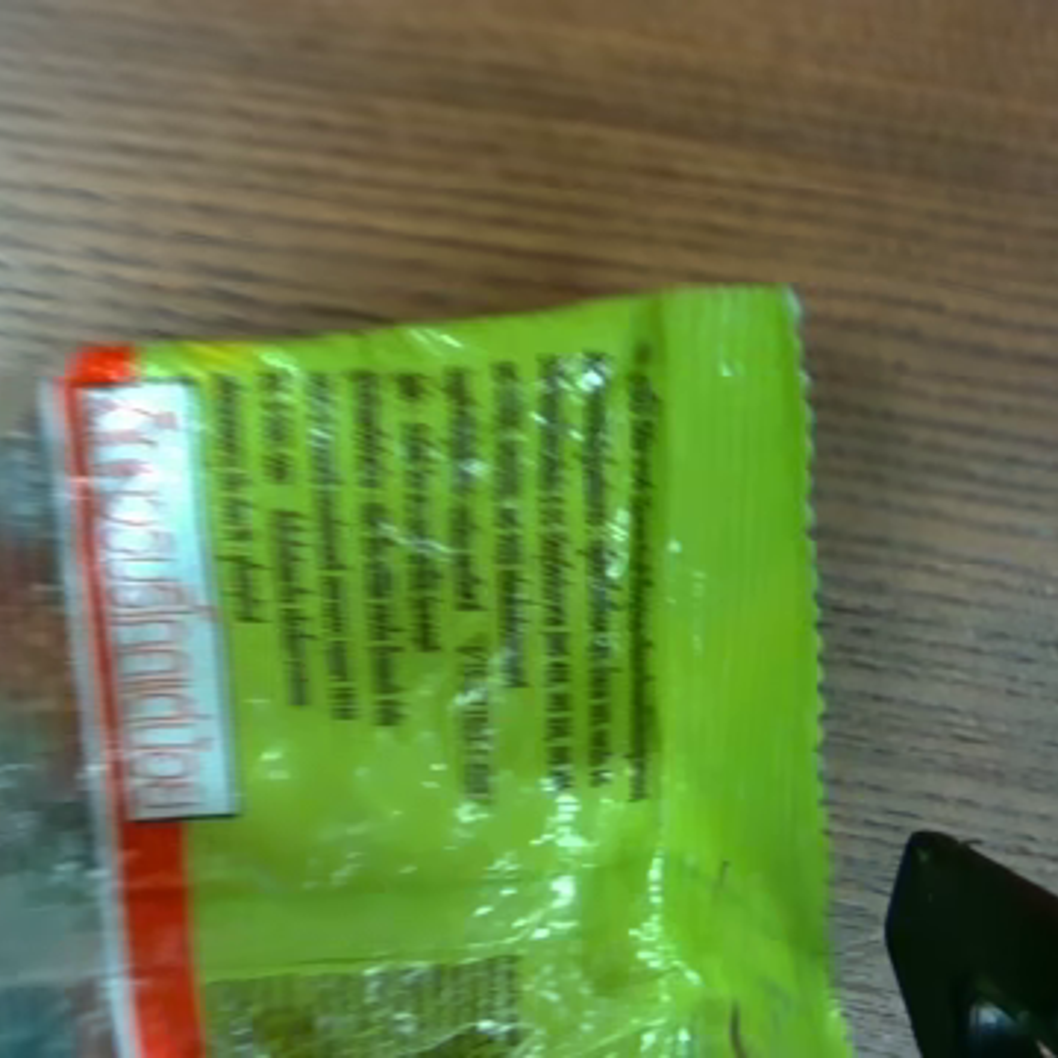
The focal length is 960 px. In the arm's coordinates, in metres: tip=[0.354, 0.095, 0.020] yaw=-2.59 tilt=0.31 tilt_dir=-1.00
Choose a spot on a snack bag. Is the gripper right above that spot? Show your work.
Snack bag: at (436, 548)
Going straight down, the gripper lands at: (432, 797)
Error right in the picture ≈ 0.000 m
Error up in the picture ≈ 0.031 m
Picture right, in the arm's axes = (cos(yaw), sin(yaw)) = (cos(-2.59), sin(-2.59)) = (-0.852, -0.524)
Picture up, in the arm's axes = (-sin(yaw), cos(yaw)) = (0.524, -0.852)
Move = error right × picture right + error up × picture up = 0.000 × (-0.852, -0.524) + 0.031 × (0.524, -0.852) = (0.016, -0.026) m
Target = tip + move = (0.354, 0.095) + (0.016, -0.026) = (0.370, 0.069) m
Length of the move = √(0.016² + (-0.026)²) = 0.031 m
Lined up (within 0.02 m)? 0.031 ≥ 0.02, so no
